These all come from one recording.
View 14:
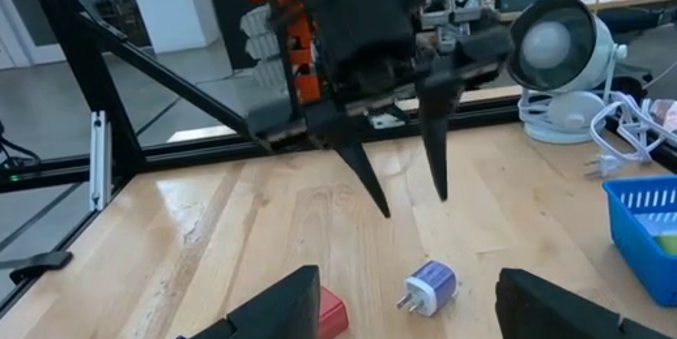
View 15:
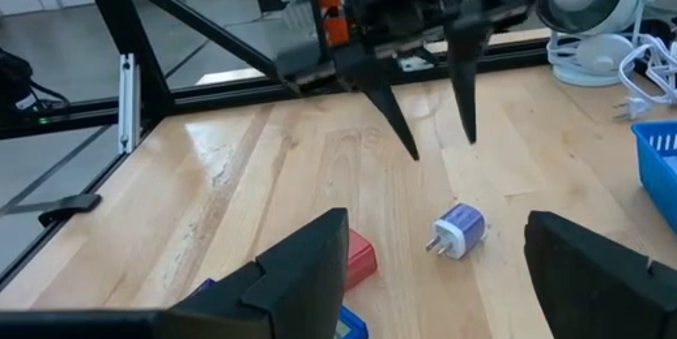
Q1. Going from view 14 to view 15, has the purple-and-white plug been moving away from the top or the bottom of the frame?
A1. the bottom

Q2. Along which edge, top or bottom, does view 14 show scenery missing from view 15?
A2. top

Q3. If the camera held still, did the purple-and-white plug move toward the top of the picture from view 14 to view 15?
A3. yes

